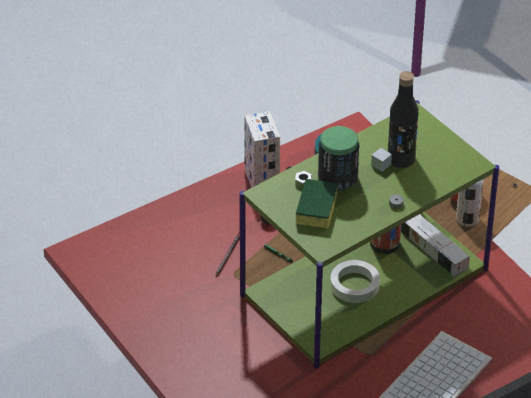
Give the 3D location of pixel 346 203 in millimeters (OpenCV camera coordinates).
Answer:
(169, 10, 4411)

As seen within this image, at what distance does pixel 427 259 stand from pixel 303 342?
0.377m

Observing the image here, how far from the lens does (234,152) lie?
5898 mm

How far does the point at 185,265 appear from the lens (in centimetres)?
471.6

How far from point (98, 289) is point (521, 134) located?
173.5 cm

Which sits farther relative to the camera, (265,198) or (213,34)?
(213,34)

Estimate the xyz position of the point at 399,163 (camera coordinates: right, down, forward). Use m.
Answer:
(0.285, -0.075, 4.484)

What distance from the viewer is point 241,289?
462.9 cm

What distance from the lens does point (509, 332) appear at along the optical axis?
457.2cm

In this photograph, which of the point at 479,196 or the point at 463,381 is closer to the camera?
the point at 463,381

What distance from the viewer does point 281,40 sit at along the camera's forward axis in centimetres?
625.5

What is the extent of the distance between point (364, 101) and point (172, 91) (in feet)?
1.813

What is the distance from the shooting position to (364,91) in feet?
19.972

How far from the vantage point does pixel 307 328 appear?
4556mm

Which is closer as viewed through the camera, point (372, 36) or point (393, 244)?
point (393, 244)

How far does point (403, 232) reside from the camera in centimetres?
476.5

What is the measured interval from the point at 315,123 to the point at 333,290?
1421 millimetres
